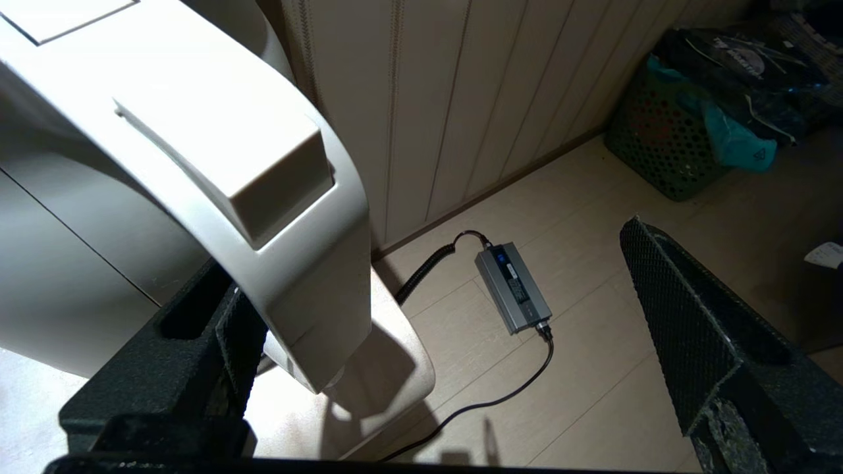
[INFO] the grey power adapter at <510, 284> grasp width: 11 centimeters
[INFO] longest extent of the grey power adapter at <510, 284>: 23 centimeters
